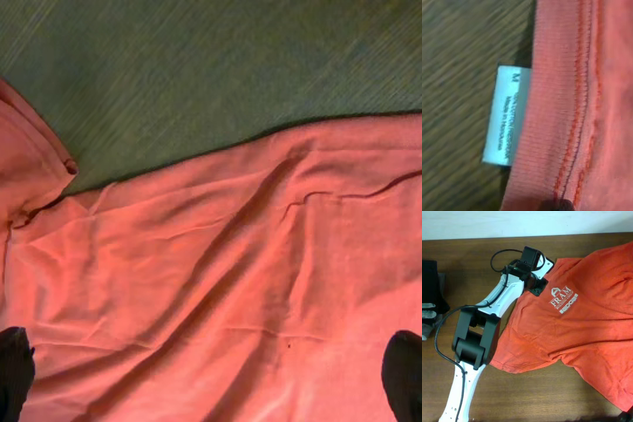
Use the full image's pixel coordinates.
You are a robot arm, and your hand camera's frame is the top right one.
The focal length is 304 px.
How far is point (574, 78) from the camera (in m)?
0.105
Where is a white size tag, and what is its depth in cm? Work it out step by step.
Location: (506, 115)
Endpoints: (498, 166), (515, 65)
Size in the image = sqrt((515 - 498)**2 + (166 - 65)**2) = 102 px
Actual size ~ 3.7 cm
Distance from the camera = focal length * actual size / size in the image = 304 * 3.7 / 102 = 11.0 cm
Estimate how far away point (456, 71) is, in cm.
11.3
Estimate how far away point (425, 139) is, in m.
0.111
